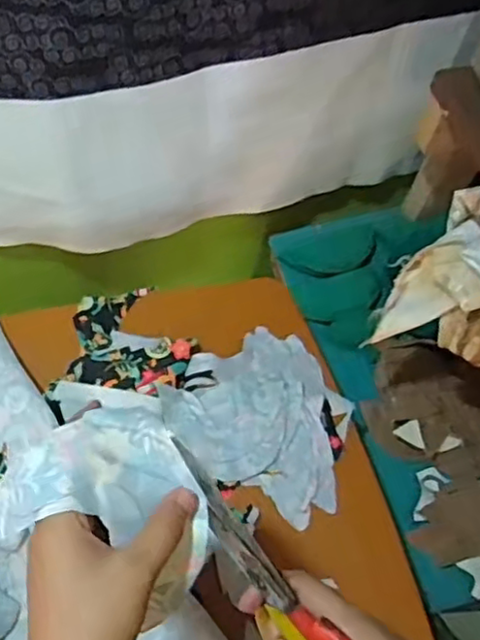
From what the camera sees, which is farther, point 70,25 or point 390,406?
point 390,406

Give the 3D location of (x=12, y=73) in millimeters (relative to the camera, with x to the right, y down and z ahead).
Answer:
(-225, -237, 637)

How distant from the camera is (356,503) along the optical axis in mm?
636

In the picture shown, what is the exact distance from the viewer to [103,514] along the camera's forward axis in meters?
0.293

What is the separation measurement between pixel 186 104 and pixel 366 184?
0.306 m

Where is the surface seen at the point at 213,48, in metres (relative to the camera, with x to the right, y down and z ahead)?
(-0.034, -0.265, 0.695)

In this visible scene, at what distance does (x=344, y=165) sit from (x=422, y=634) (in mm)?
579

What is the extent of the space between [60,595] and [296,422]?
0.414 m

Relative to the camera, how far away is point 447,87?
0.739 meters

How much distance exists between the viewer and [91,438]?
1.007ft

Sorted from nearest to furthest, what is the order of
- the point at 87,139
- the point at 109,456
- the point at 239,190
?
1. the point at 109,456
2. the point at 87,139
3. the point at 239,190

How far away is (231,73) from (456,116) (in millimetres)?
234

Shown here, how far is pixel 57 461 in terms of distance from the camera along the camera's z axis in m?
0.292

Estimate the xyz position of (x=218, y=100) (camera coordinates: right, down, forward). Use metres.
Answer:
(-0.032, -0.239, 0.771)

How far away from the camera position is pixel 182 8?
2.120 ft

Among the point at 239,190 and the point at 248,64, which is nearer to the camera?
the point at 248,64

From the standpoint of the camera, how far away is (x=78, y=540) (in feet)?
0.899

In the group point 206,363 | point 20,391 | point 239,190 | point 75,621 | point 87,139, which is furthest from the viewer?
point 239,190

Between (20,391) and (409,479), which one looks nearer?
(20,391)

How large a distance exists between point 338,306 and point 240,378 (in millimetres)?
239

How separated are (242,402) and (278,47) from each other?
1.195 ft

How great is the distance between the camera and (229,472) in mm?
631

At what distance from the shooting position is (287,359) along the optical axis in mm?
707
